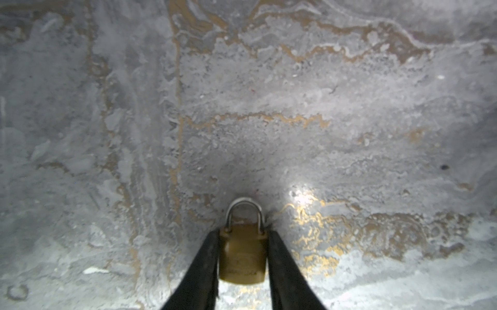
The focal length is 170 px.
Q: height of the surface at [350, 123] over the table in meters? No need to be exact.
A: approx. 0.00 meters
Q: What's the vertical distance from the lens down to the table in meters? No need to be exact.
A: approx. 0.09 meters
